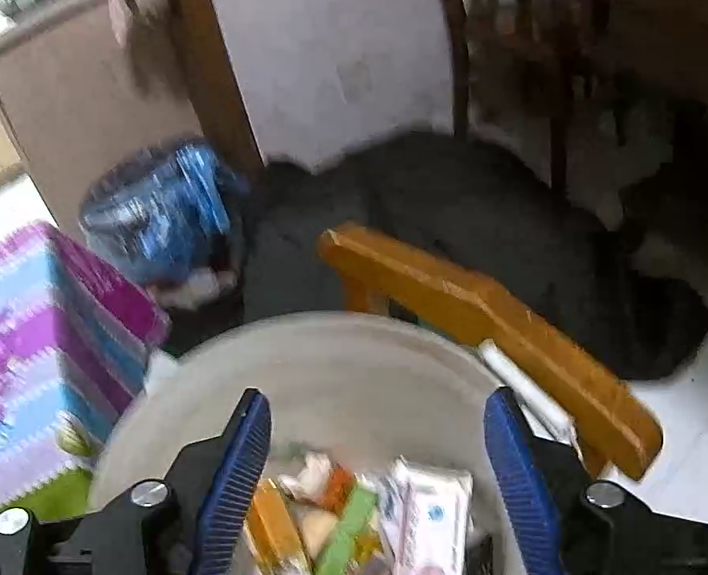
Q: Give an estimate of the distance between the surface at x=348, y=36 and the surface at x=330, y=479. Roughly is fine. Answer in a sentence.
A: The vector from the surface at x=348, y=36 to the surface at x=330, y=479 has a length of 1.13 m.
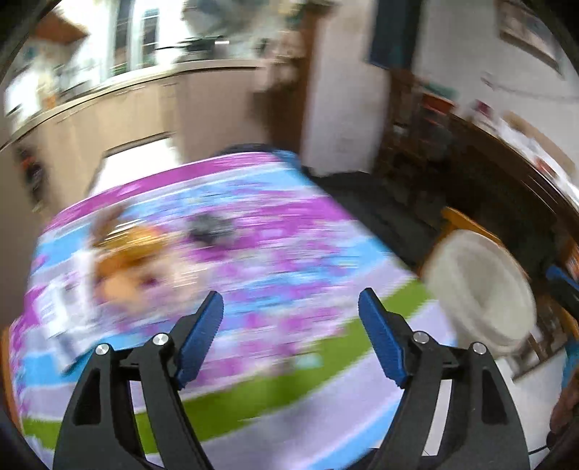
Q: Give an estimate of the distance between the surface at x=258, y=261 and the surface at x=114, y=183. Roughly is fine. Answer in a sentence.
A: The vector from the surface at x=258, y=261 to the surface at x=114, y=183 has a length of 1.84 m.
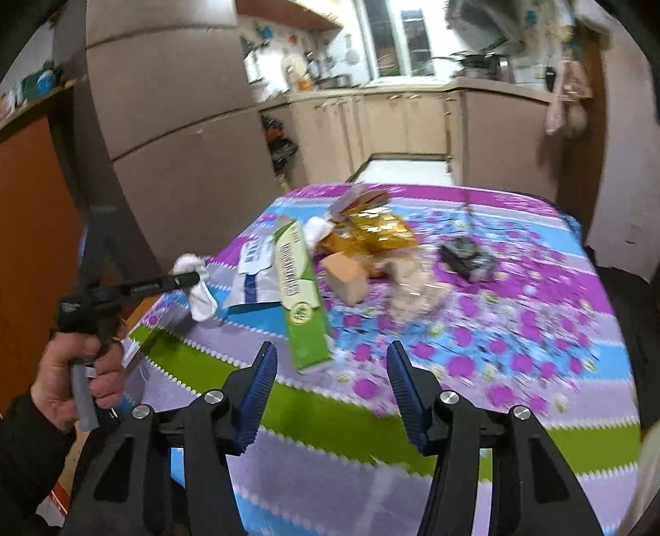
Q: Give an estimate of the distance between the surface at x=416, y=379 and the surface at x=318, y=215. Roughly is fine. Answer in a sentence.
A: The vector from the surface at x=416, y=379 to the surface at x=318, y=215 has a length of 0.40 m.
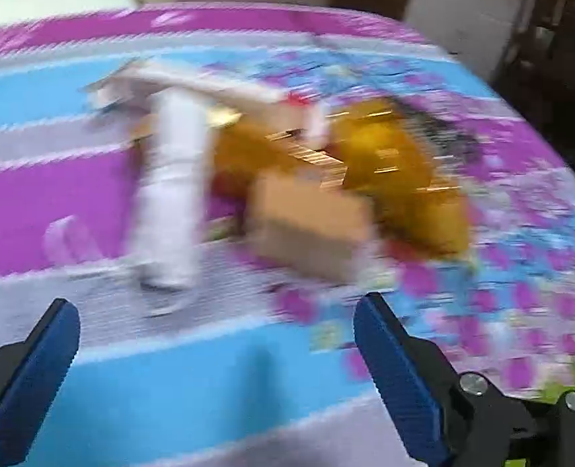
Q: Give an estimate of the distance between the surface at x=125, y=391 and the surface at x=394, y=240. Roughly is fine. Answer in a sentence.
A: The vector from the surface at x=125, y=391 to the surface at x=394, y=240 has a length of 0.16 m.
